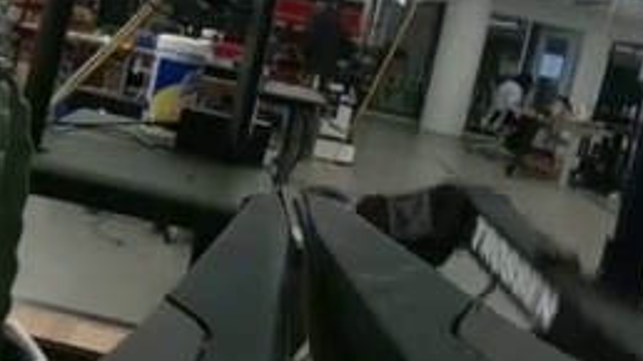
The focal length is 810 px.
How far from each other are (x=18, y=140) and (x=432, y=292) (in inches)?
22.36

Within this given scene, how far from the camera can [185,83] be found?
1.744 metres

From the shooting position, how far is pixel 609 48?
485.9 centimetres

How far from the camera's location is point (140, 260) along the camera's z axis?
3.190 meters

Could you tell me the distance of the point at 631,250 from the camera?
32.00 inches

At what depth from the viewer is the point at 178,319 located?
7.1 cm

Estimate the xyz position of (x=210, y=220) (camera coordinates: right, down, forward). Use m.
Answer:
(-0.156, 0.054, 1.116)

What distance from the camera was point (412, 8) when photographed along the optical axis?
4689mm

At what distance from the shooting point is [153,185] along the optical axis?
44.99 inches

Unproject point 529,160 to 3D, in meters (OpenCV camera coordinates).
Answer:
(1.202, -0.131, 4.939)

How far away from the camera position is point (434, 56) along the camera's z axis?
4819 mm

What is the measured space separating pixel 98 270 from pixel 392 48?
7.698ft

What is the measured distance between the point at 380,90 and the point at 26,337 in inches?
168.19

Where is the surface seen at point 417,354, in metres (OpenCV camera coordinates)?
(0.007, 0.014, 0.067)

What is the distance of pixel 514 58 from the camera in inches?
191.21

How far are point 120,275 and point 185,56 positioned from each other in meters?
1.492
